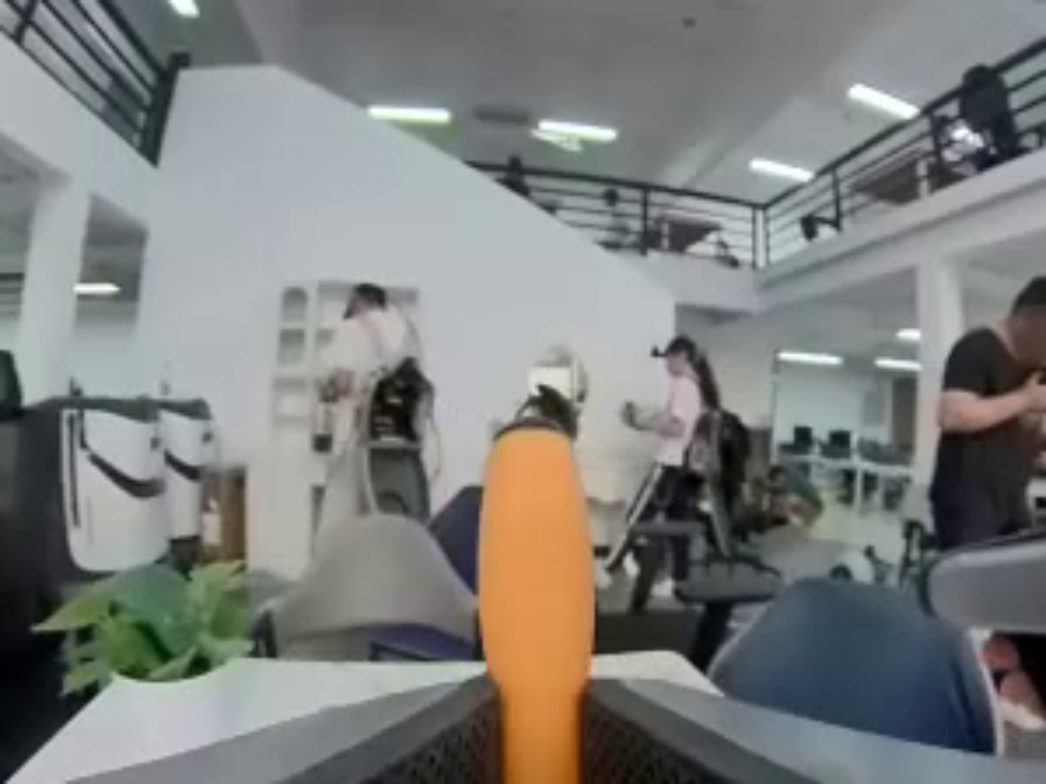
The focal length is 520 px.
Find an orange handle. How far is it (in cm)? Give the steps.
Pixel: (533, 561)
Edge pixels: (488, 644), (592, 644)
Apparent size = 592 - 488 = 104 px
Physical size ~ 2.2 cm
Distance = focal length * physical size / apparent size = 520 * 2.2 / 104 = 11.0 cm
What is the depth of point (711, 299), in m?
5.423
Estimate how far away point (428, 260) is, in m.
3.443
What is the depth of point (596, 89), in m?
6.038
